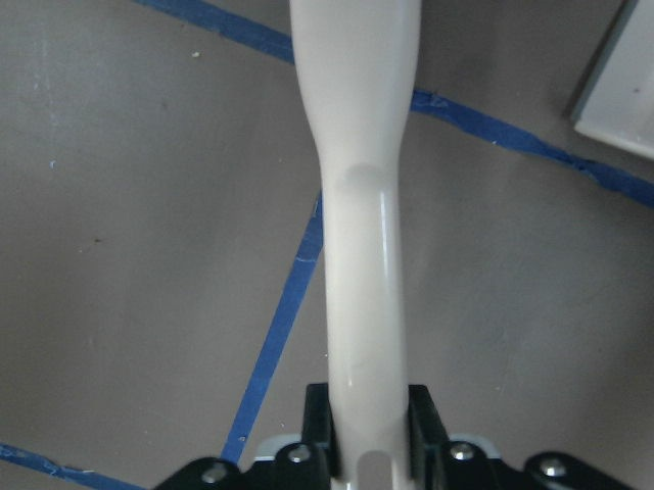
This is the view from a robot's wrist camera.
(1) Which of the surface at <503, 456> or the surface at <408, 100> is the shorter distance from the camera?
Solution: The surface at <408, 100>.
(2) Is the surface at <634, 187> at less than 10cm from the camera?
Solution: No.
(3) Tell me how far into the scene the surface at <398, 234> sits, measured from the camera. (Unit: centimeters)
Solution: 14.5cm.
